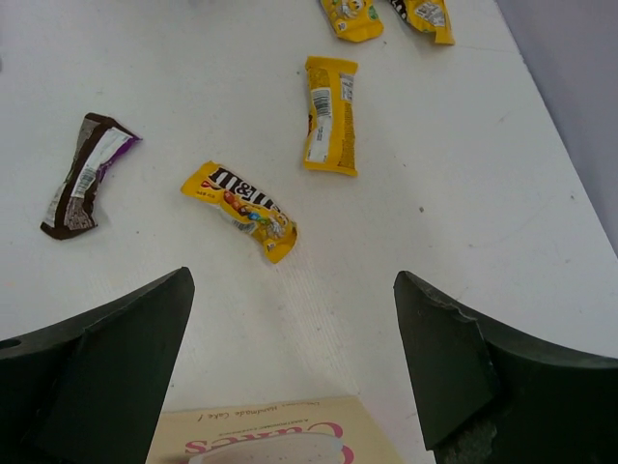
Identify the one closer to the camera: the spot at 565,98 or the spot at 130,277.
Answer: spot at 130,277
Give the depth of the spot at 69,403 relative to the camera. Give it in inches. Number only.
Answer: 2.9
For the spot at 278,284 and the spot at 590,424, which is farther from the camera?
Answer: spot at 278,284
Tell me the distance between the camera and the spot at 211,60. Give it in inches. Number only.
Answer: 16.6
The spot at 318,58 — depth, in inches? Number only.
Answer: 16.2
